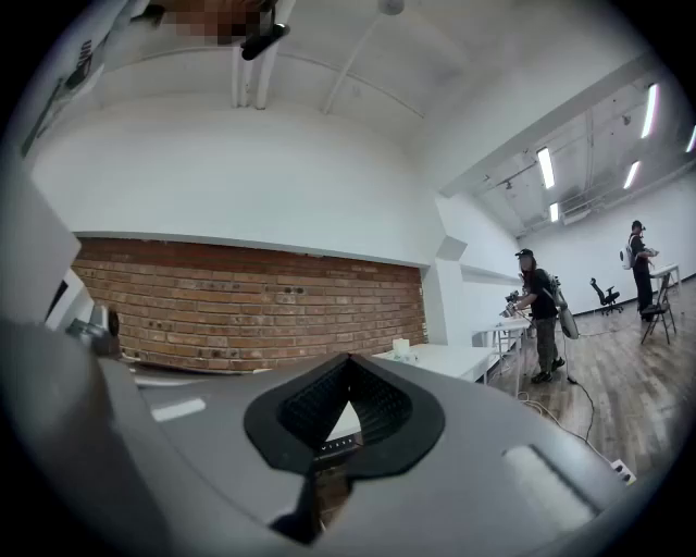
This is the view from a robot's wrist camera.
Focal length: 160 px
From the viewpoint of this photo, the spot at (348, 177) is 113.7 cm away.
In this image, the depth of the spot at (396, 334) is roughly 115.1 cm.
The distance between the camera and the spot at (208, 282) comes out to 70.3 cm.
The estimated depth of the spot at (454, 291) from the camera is 129.0 cm.
